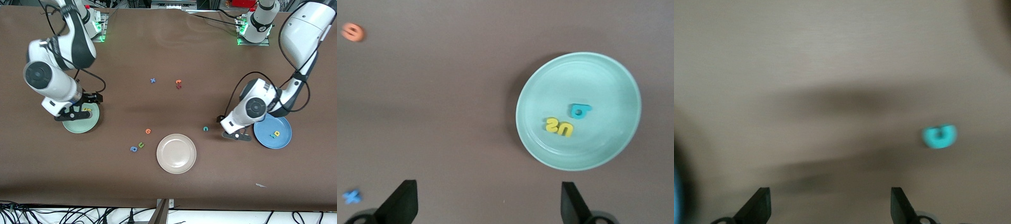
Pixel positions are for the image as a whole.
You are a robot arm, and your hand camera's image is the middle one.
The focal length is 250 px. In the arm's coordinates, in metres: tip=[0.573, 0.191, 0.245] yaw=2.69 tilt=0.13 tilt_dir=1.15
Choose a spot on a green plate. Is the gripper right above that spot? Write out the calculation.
Green plate: at (601, 80)
Going straight down, the gripper lands at: (498, 97)
Offset right in the picture ~ 0.164 m
Offset up in the picture ~ 0.028 m
Picture right, in the arm's axes = (cos(yaw), sin(yaw)) = (cos(2.69), sin(2.69)) = (-0.900, 0.436)
Picture up, in the arm's axes = (-sin(yaw), cos(yaw)) = (-0.436, -0.900)
Move = offset right * picture right + offset up * picture up = 0.164 * (-0.900, 0.436) + 0.028 * (-0.436, -0.900) = (-0.160, 0.046) m
New position = tip + move = (0.573, 0.191) + (-0.160, 0.046) = (0.413, 0.237) m
Length of the move = sqrt((-0.160)**2 + 0.046**2) = 0.166 m
Lined up (within 0.02 m)? 0.166 >= 0.02, so no
